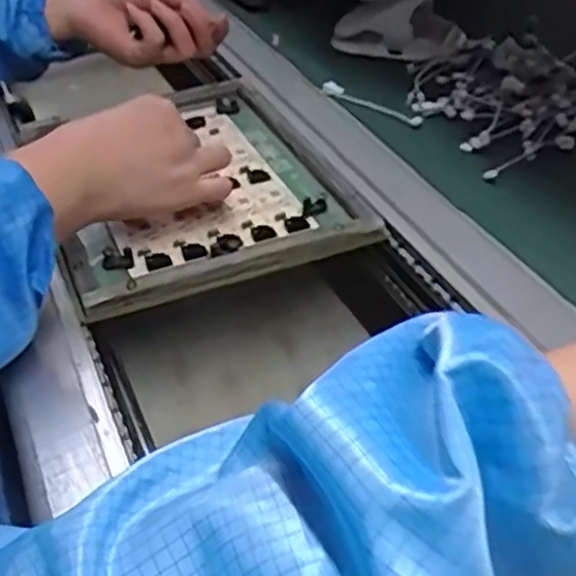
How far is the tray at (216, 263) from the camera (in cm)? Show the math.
Edges: (78, 306), (381, 220)
True size ≈ 23.7 cm
Size in the image = √((381 - 78)² + (306 - 220)²) = 315 px
Focal length ≈ 720 px
Depth = focal length × true size / size in the image = 720 × 23.7 / 315 = 54.2 cm
